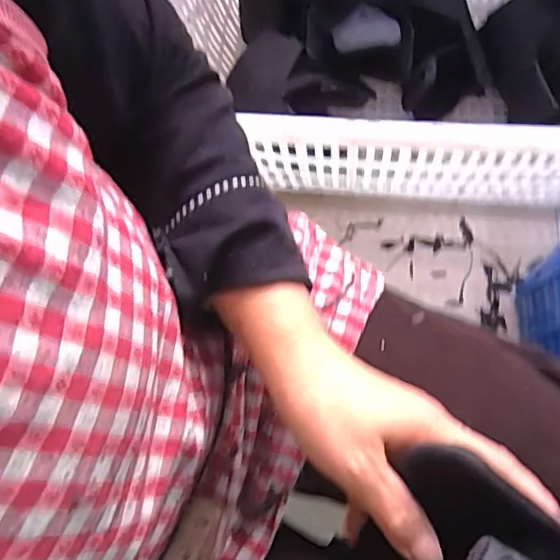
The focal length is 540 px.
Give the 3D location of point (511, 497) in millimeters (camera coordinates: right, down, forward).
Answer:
(116, 104, 270)

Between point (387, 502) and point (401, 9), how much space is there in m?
0.81

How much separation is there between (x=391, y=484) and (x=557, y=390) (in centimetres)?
22.7

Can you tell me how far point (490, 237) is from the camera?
0.92 m

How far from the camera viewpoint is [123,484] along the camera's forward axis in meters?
0.26

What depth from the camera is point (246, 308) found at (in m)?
0.32

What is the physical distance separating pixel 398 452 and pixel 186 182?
19.1 cm

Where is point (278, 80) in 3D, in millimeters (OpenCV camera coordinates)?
(3, -331, 854)

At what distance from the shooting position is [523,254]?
2.977 feet

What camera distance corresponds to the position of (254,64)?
34.04 inches

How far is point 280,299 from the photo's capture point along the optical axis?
0.31 meters

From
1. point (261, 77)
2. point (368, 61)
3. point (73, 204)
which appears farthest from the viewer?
point (261, 77)

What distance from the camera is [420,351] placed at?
1.408ft

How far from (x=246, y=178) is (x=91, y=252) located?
13.7 cm

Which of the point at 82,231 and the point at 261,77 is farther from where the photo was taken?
the point at 261,77

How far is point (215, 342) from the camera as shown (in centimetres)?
36.5

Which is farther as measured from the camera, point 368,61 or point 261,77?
point 261,77

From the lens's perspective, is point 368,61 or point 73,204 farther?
point 368,61

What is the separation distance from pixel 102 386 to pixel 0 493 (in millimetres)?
45

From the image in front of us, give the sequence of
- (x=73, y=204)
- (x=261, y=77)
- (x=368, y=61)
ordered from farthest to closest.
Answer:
(x=261, y=77), (x=368, y=61), (x=73, y=204)

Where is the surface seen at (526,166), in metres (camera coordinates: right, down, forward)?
(0.313, -0.145, 0.635)

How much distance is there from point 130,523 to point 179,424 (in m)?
0.05

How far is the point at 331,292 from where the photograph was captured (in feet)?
1.43
